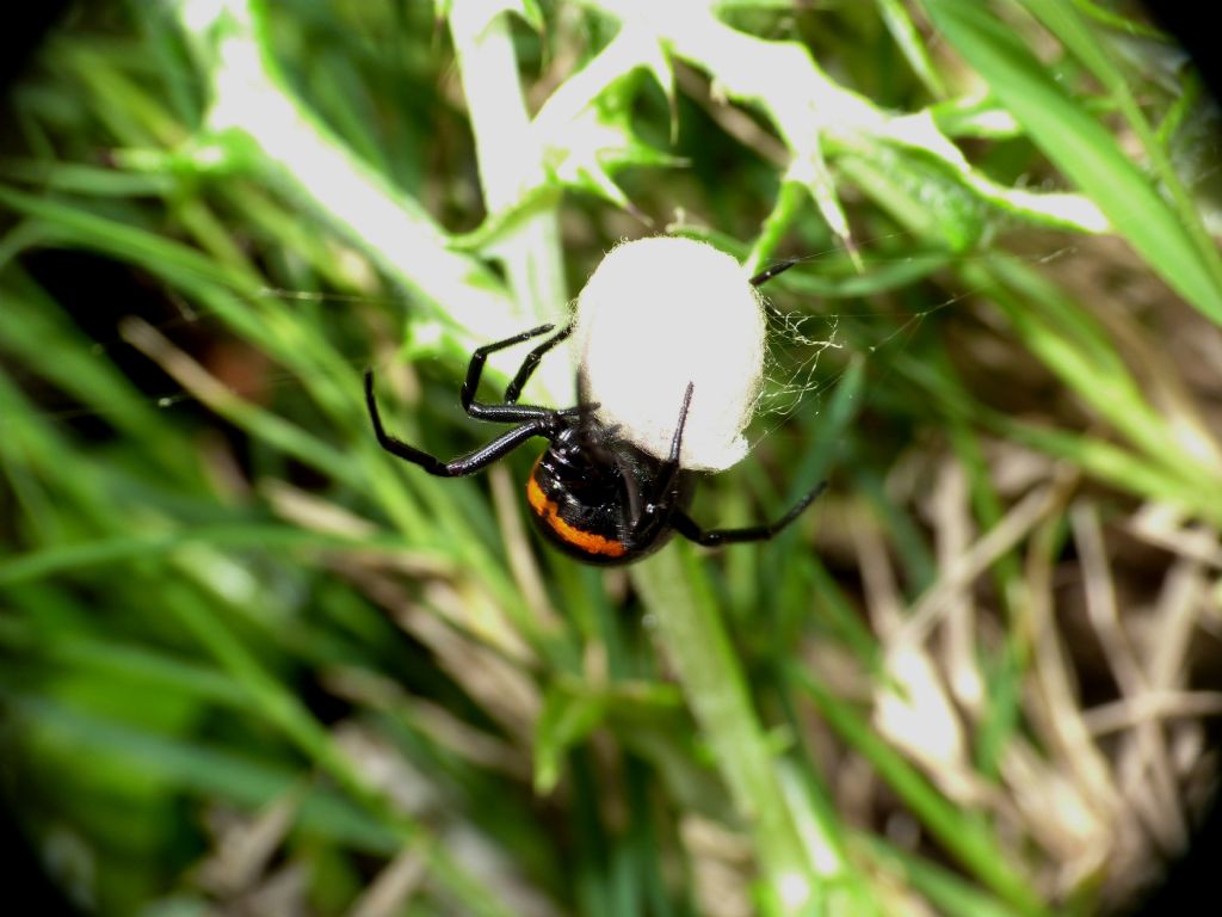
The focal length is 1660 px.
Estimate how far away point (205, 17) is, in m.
0.111
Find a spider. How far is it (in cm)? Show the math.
Location: (584, 466)
Opposite edges: (364, 377), (771, 536)
Apparent size = √((771 - 364)² + (536 - 377)²) = 437 px
Physical size ≈ 2.9 cm
Depth = focal length × physical size / apparent size = 1660 × 2.9 / 437 = 11.0 cm
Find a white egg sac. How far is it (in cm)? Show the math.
Location: (672, 349)
Opposite edges: (641, 241), (709, 468)
Apparent size = √((709 - 641)² + (468 - 241)²) = 237 px
Physical size ≈ 1.3 cm
Depth = focal length × physical size / apparent size = 1660 × 1.3 / 237 = 9.1 cm
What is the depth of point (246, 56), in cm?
10.9
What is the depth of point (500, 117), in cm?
10.3
